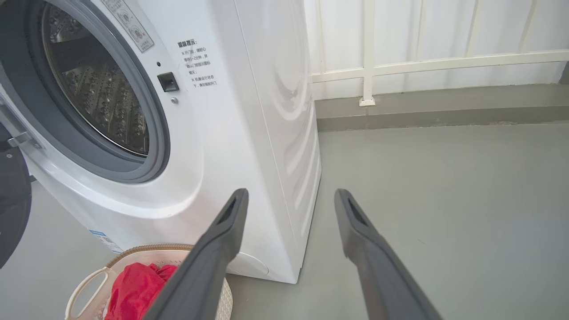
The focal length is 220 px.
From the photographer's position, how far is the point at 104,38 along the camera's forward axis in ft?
0.82

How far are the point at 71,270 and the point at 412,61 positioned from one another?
146.5cm

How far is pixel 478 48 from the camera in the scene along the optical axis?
85.0cm

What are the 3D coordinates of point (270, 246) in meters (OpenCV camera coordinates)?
(-0.021, 0.158, 0.393)

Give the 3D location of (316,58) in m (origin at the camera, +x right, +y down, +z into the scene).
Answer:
(0.156, -0.457, 0.989)

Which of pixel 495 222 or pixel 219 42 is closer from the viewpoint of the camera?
pixel 219 42

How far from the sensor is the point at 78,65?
1.531 feet

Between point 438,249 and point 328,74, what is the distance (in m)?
0.77

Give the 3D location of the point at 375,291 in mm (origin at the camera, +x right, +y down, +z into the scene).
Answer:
(26, 37, 60)

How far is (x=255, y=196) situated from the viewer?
0.32 meters

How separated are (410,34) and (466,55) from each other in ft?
0.82

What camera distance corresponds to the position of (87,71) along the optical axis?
1.631 feet

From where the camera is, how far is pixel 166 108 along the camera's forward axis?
0.960 feet

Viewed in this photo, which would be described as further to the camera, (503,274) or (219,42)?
(503,274)

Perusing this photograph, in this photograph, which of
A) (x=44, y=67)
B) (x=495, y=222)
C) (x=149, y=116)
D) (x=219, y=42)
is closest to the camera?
(x=219, y=42)

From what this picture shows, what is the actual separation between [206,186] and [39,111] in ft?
1.19

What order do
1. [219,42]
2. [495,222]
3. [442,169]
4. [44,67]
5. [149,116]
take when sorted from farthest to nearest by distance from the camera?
[442,169] > [495,222] > [44,67] > [149,116] > [219,42]

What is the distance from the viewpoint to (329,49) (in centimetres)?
96.6

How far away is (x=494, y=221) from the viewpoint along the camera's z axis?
0.51m

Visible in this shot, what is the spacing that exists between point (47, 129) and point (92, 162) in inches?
3.84

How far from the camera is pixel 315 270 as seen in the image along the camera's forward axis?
0.51 m

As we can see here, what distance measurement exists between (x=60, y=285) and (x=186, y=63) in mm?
825
